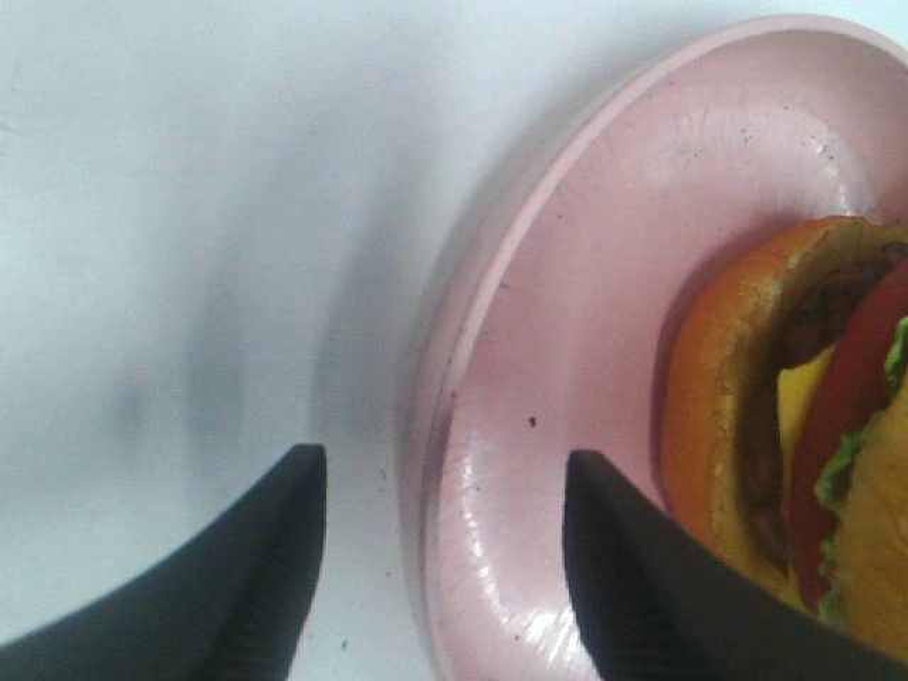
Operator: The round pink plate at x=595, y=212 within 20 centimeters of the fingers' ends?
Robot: Yes
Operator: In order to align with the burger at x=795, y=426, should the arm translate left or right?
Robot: right
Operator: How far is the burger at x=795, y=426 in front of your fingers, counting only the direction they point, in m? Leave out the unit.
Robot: 0.04
